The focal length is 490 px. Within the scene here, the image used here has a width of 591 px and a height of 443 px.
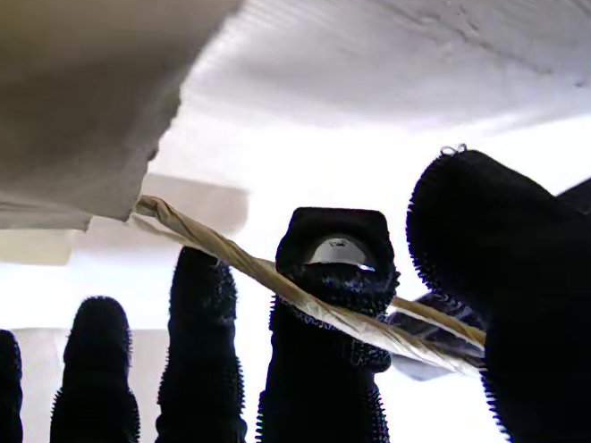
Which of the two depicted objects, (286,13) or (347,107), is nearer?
(286,13)

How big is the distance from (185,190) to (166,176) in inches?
1.00

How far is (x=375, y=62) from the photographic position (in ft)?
0.878

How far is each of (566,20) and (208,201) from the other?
0.340 meters

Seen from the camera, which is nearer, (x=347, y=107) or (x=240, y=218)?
(x=347, y=107)

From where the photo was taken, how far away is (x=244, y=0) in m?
0.204

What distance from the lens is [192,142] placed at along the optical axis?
0.375m

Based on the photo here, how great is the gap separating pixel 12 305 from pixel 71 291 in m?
0.049

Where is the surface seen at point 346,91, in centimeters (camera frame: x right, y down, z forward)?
(2.9, -7.8, 30.2)

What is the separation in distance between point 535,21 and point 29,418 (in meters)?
0.409

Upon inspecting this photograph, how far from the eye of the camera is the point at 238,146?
1.283 ft

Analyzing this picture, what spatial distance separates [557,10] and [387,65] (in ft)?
0.247

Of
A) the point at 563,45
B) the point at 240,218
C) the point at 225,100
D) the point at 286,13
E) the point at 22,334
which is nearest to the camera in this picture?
the point at 286,13

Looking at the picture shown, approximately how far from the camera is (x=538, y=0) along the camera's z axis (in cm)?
22.1

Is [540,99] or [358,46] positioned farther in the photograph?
[540,99]

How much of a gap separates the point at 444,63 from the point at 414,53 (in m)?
0.022

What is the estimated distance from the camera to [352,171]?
477 millimetres

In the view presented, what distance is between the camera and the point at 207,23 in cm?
21.7

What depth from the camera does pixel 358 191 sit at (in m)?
0.561

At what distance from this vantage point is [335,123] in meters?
0.352

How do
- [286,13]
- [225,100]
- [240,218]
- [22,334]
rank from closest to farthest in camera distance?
[286,13] < [225,100] < [22,334] < [240,218]

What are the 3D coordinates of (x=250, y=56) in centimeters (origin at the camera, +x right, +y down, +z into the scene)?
(-2.4, -8.5, 25.2)

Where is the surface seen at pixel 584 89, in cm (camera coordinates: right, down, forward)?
(16.2, -7.6, 31.3)
